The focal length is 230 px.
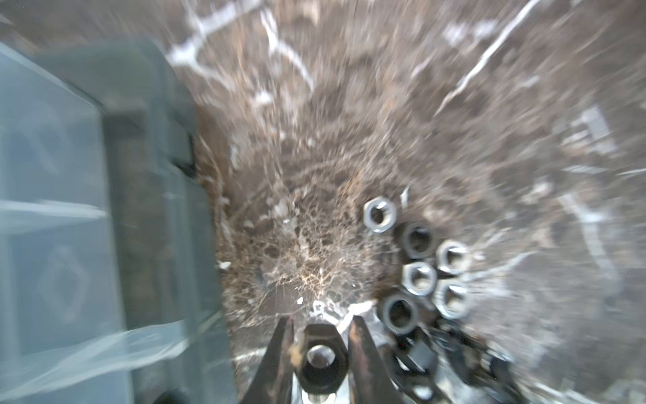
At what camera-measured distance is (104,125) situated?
15.7 cm

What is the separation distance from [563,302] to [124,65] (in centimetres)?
32.7

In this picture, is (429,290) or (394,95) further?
(394,95)

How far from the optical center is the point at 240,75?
173mm

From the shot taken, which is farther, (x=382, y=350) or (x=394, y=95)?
(x=394, y=95)

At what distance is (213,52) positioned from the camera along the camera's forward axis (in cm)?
17.4

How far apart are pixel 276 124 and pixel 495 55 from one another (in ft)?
0.62

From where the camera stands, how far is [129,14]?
0.572 feet

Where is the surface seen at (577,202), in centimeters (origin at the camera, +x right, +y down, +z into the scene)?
(20.0, 0.2, 17.6)

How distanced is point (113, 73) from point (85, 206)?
0.07 meters

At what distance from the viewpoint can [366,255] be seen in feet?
0.53

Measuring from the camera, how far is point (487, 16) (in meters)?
0.19

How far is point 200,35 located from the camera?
175mm

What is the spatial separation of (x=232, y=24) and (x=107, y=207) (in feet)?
0.50

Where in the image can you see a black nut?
(320, 360)

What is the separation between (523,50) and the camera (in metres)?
0.19

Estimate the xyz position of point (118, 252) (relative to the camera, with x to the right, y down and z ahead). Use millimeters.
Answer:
(-132, 32, 148)

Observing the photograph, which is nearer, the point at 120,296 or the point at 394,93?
the point at 120,296
